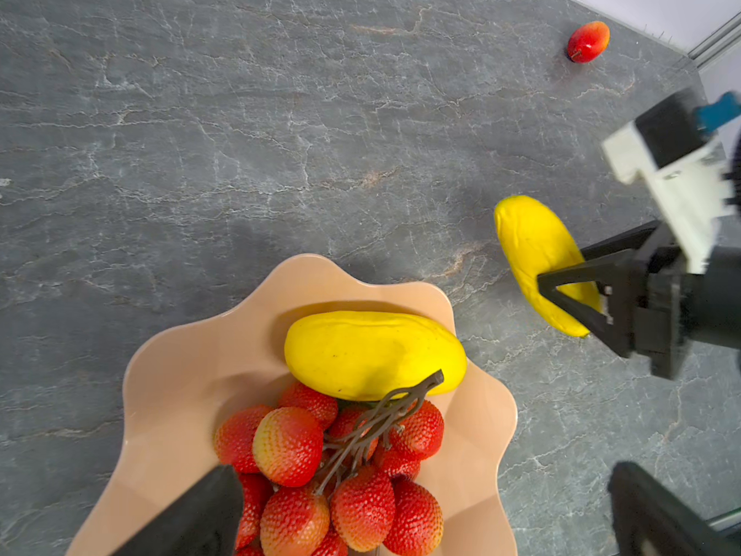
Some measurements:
1. From the fruit bowl near x=206, y=370, is the gripper toward the left or right edge of the image?
a: left b: right
b
2. Tell me: right or left, which direction moves the gripper toward the yellow fruit near x=356, y=356?
a: left b: right
a
